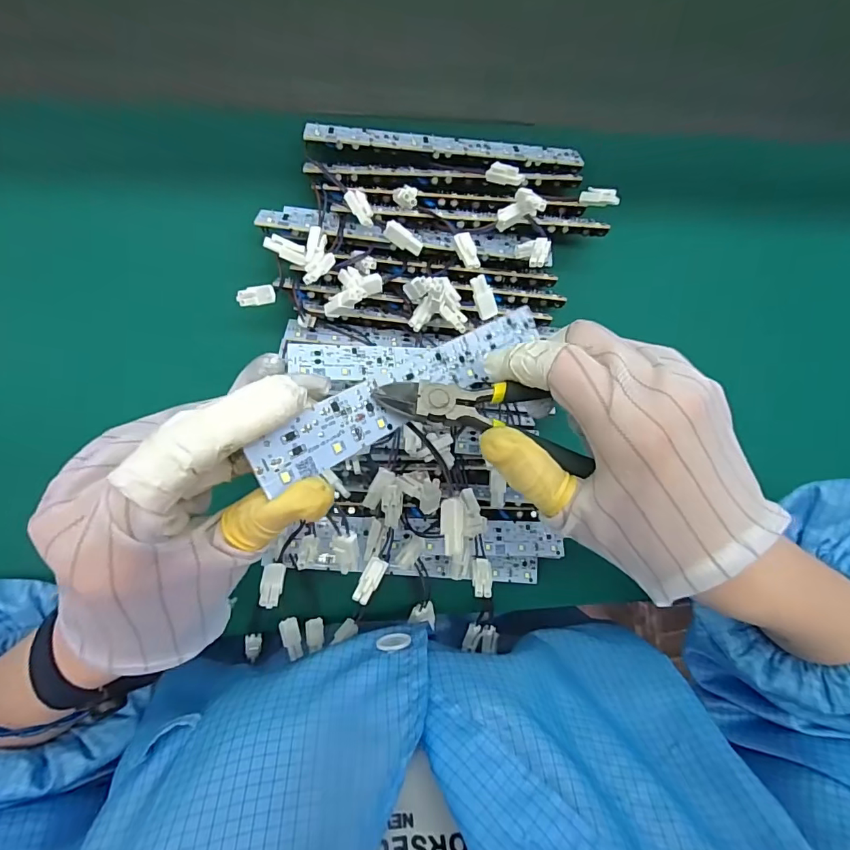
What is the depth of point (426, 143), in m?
0.32
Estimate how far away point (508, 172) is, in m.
0.30
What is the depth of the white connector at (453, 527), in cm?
22.2
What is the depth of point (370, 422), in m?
0.22
